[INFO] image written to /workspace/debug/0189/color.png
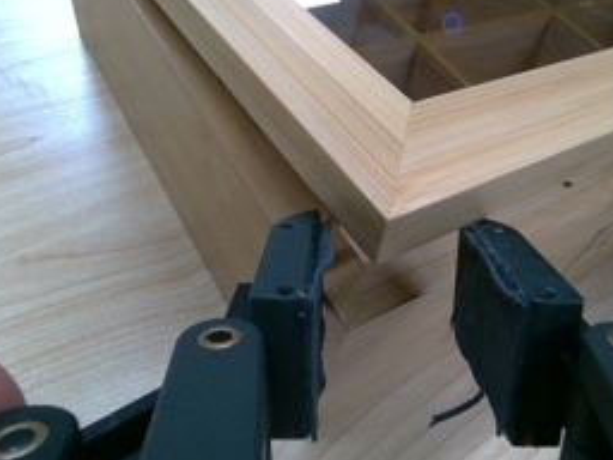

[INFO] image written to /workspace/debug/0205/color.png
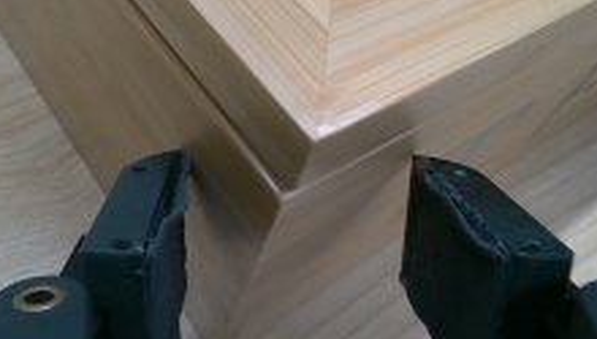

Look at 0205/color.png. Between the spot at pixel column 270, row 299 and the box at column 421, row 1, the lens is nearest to the box at column 421, row 1.
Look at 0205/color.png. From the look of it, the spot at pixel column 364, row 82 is 77 millimeters from the camera.
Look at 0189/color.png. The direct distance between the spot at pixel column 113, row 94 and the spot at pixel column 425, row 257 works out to 187 millimeters.
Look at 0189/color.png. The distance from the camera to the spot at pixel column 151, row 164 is 220 millimeters.
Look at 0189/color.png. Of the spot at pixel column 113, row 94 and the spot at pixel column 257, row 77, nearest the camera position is the spot at pixel column 257, row 77.
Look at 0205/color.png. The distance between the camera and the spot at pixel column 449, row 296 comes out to 80 millimeters.
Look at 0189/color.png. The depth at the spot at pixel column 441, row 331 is 158 millimeters.
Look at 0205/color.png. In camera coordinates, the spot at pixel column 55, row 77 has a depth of 151 millimeters.
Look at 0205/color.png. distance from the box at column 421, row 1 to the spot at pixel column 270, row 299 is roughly 65 millimeters
